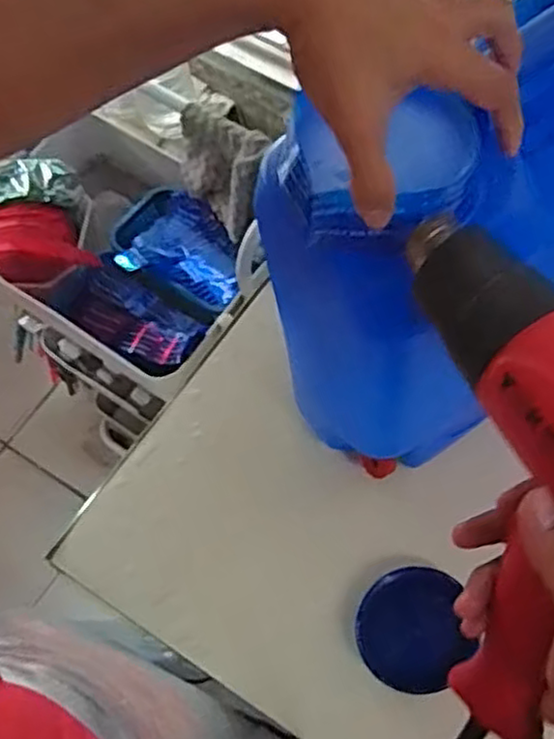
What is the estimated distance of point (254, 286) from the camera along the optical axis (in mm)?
912

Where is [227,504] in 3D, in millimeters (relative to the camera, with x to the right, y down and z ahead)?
(-52, 152, 761)

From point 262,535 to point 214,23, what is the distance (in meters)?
0.528

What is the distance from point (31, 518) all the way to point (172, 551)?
104.4cm

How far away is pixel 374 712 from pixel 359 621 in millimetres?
87

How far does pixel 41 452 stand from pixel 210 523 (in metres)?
1.085

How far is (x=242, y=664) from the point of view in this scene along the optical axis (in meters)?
0.677

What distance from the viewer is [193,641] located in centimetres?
69.6

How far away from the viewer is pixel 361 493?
2.399 feet

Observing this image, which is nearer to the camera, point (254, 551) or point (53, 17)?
point (53, 17)

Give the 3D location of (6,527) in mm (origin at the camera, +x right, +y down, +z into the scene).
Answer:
(-623, 380, 1670)

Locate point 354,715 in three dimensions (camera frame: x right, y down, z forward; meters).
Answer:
(0.074, 0.334, 0.629)

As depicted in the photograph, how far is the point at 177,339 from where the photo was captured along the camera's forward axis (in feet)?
3.134

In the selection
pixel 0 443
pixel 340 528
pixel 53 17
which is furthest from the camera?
pixel 0 443

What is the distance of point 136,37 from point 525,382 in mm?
219

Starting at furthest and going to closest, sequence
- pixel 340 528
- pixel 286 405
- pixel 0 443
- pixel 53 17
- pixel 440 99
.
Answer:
pixel 0 443 > pixel 286 405 > pixel 340 528 > pixel 440 99 > pixel 53 17

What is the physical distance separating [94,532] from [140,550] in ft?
0.186

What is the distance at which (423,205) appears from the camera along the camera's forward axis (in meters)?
0.385

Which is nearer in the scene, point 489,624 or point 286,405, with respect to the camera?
point 489,624

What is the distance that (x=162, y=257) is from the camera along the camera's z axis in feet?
3.411

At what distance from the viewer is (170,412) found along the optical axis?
2.695ft

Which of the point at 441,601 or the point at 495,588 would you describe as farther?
the point at 441,601

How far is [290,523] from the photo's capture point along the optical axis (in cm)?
73.6
